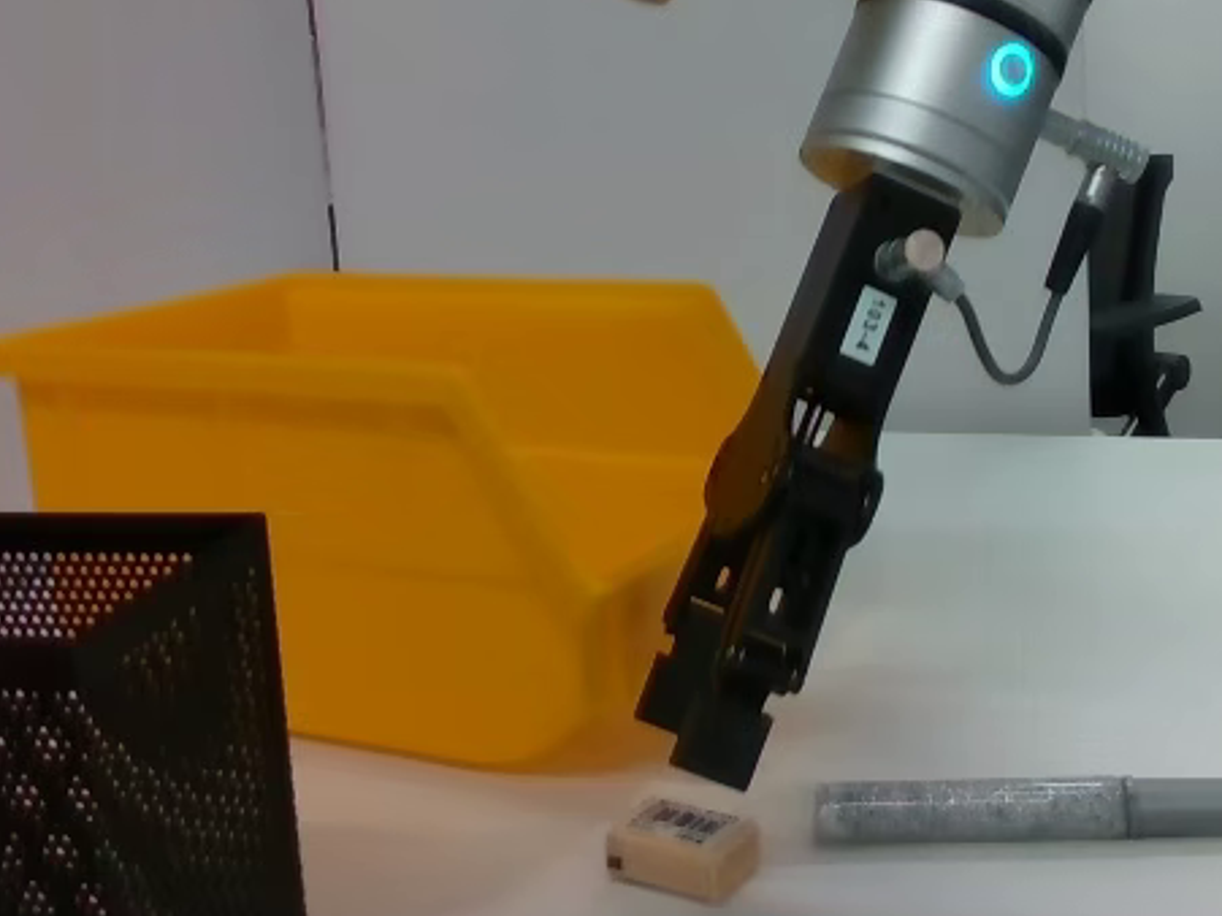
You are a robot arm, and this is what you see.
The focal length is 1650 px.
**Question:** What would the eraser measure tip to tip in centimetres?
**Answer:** 3.7 cm

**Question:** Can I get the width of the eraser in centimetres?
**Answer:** 2.2 cm

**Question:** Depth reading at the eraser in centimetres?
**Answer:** 39.9 cm

